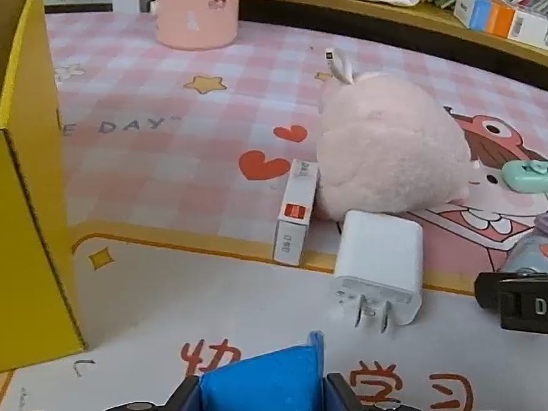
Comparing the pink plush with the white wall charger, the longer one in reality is the pink plush.
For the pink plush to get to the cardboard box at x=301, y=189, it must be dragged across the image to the left.
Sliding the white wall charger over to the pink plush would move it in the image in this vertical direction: up.
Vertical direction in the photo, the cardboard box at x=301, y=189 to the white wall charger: down.
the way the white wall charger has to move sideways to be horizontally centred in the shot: left.
